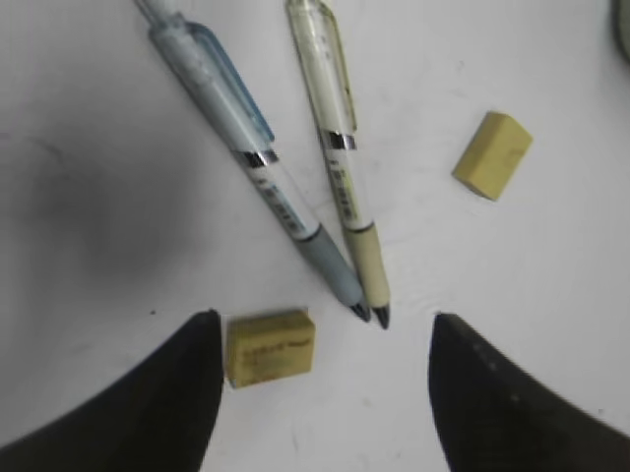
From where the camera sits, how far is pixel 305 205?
169mm

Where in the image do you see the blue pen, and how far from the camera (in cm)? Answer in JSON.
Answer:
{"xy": [259, 161], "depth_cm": 15.3}

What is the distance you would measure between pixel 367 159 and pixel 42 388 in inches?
5.24

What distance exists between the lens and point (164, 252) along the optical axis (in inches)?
6.19

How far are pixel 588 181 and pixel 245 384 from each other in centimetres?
19.7

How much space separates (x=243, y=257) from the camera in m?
0.17

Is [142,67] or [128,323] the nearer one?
[142,67]

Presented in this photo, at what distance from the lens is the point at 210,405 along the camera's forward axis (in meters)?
0.11

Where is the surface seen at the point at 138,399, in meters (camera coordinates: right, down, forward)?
(-0.029, 0.030, 0.079)

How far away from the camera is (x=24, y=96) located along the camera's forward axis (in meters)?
0.13

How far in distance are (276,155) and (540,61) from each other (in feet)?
0.42

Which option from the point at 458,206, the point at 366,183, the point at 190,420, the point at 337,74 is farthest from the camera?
the point at 458,206

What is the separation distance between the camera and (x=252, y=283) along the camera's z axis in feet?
0.58

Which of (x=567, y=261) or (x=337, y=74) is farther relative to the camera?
(x=567, y=261)

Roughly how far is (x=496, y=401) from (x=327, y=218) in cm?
10.9

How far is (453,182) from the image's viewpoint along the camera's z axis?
0.21 m

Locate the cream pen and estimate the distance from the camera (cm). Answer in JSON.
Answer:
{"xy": [340, 161], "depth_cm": 16.8}

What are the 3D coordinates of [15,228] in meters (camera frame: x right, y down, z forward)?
(-0.083, 0.003, 0.135)

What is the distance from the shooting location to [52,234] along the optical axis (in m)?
0.14
